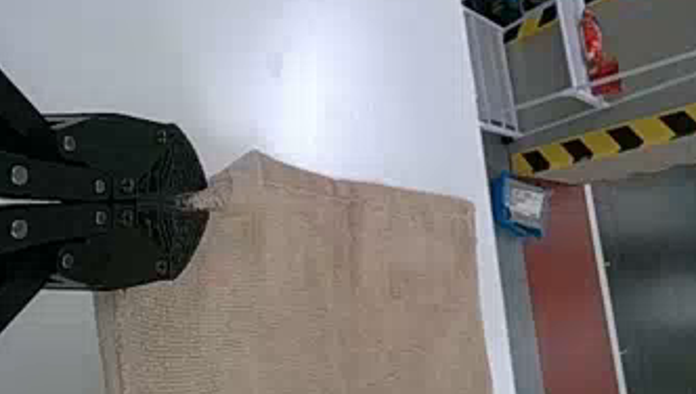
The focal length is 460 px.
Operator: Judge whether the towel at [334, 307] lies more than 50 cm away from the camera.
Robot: Nope.
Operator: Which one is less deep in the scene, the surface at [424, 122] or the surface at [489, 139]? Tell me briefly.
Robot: That's the surface at [424, 122].
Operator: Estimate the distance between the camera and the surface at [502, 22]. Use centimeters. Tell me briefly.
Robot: Close to 224.6 cm.
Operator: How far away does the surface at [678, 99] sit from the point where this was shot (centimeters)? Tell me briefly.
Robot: It's about 162.5 cm away.
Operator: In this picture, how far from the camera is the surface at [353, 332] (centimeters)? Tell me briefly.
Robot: It's about 29.9 cm away.
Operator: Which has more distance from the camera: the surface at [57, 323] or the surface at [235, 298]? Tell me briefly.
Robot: It would be the surface at [235, 298].
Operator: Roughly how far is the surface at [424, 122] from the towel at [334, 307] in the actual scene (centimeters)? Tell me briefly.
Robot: Roughly 19.0 cm.
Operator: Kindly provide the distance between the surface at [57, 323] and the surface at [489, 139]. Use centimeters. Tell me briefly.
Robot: roughly 202.2 cm
